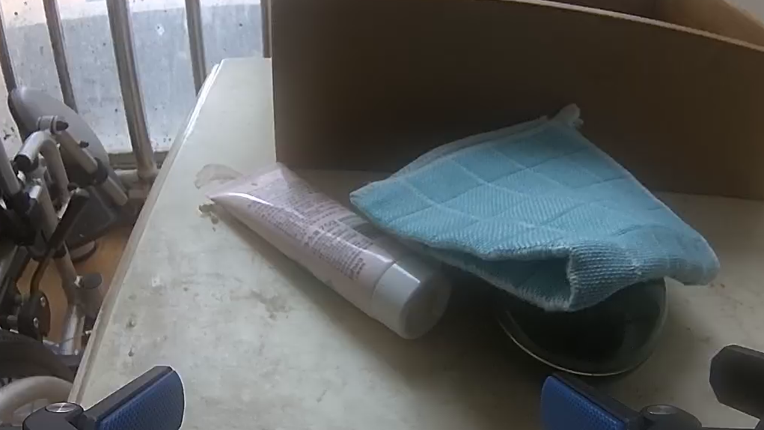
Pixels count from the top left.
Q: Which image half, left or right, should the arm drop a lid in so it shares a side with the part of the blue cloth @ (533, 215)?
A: Right.
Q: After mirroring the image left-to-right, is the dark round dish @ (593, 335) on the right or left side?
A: Left.
